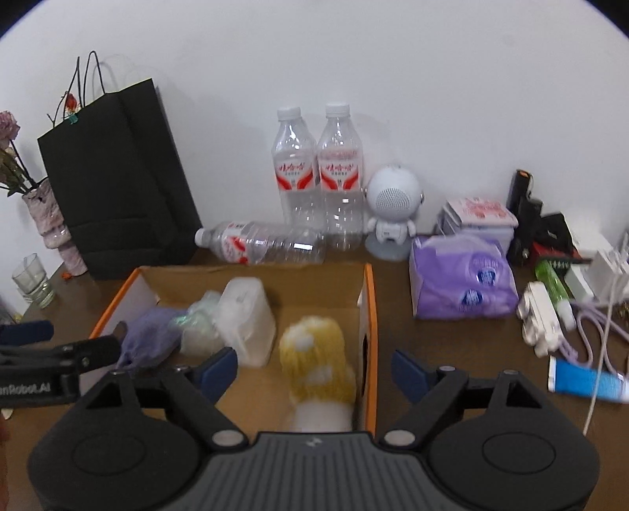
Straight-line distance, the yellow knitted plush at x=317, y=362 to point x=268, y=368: 11.7 cm.
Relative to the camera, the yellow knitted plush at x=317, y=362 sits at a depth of 22.0 cm.
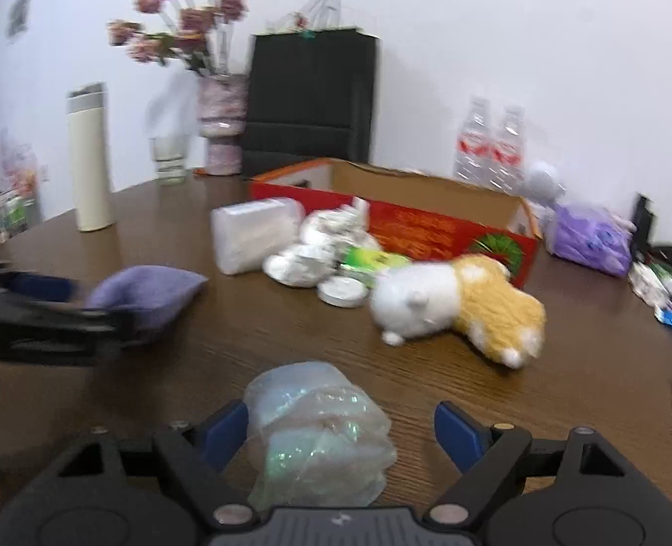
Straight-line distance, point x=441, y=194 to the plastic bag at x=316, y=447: 51.1 cm.
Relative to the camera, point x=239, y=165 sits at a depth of 79.8 cm.
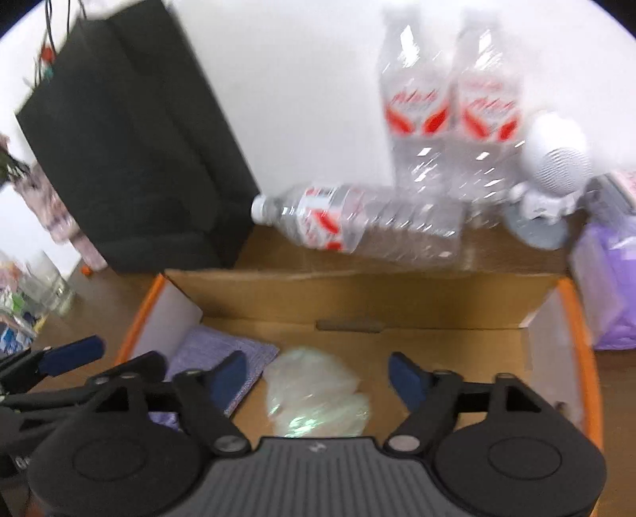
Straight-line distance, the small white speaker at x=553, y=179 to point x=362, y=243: 19.6 cm.
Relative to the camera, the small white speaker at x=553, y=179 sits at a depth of 19.2 cm.
